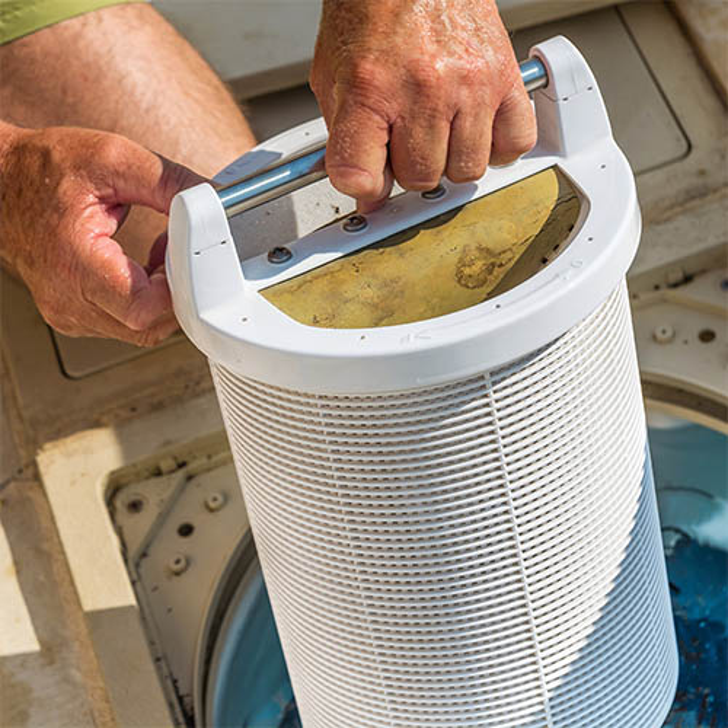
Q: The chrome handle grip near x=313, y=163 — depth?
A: 86.8 cm.
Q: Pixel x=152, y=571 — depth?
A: 115.6 cm.
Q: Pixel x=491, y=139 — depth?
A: 88.3 cm.
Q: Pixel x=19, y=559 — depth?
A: 116.9 cm.
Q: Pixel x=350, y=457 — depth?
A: 83.4 cm.
